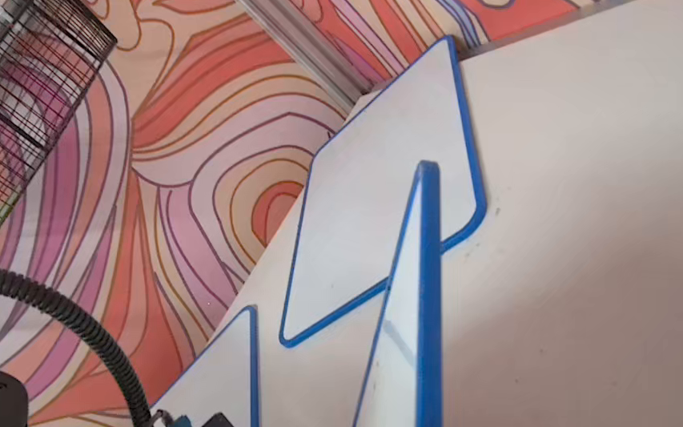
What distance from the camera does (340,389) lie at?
38.7cm

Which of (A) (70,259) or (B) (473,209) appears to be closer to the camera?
(B) (473,209)

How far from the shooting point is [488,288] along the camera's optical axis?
345 millimetres

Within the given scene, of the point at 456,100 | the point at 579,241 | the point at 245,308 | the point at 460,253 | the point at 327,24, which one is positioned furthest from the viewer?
the point at 327,24

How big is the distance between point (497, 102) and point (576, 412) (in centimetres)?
27.4

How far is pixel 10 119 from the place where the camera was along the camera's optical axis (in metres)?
0.552

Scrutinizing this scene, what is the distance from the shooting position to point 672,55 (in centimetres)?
36.2

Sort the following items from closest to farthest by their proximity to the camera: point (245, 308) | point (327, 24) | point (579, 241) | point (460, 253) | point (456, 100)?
1. point (579, 241)
2. point (460, 253)
3. point (456, 100)
4. point (245, 308)
5. point (327, 24)

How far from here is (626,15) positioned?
1.381 feet

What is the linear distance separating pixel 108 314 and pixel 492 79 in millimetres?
496

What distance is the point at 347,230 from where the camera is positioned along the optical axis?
0.535 meters

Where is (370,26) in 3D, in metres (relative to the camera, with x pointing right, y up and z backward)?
(0.026, 0.195, -0.639)

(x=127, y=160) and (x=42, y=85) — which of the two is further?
(x=127, y=160)

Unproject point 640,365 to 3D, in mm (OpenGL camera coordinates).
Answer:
(126, -63, -252)

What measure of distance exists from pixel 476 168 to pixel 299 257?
220mm

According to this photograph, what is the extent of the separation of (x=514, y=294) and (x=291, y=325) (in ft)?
0.751

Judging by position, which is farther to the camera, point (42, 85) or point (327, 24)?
point (327, 24)

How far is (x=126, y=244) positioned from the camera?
2.124ft

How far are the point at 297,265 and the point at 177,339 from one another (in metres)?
0.227

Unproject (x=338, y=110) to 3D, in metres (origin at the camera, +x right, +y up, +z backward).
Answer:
(-0.012, 0.129, -0.762)

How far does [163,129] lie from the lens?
66.9cm

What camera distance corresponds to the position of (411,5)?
581 millimetres

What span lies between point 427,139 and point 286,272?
19.3 centimetres
